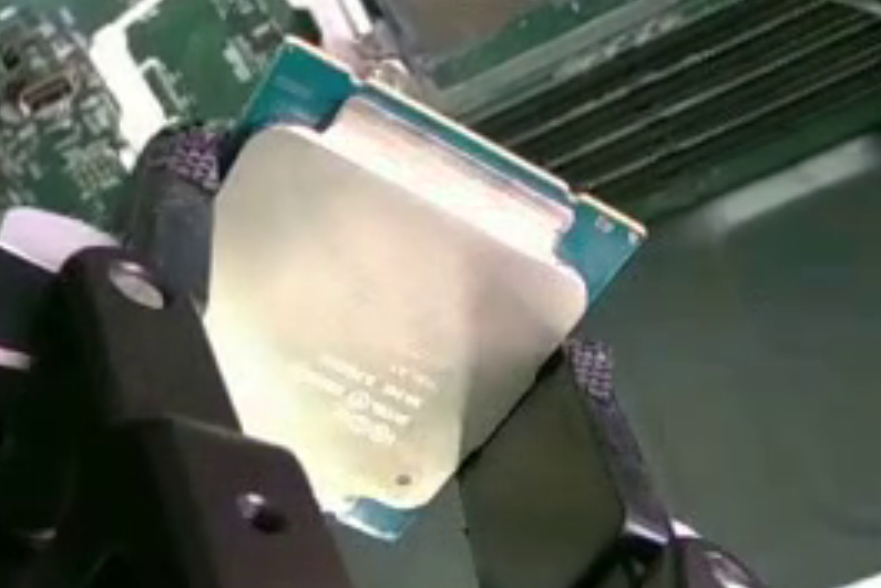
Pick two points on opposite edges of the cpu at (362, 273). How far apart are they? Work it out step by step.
True size ~ 4.6 cm
Opposite edges: (206, 151), (521, 397)
Size in the image = sqrt((521 - 206)**2 + (397 - 151)**2) = 400 px
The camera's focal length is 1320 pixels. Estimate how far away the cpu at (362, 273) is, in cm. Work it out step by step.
Depth = focal length * true size / size in the image = 1320 * 4.6 / 400 = 15.2 cm
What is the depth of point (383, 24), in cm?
31.4
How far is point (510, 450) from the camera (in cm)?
15.3
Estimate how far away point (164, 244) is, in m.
0.128
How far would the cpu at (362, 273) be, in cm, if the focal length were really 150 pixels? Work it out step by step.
Depth = focal length * true size / size in the image = 150 * 4.6 / 400 = 1.7 cm
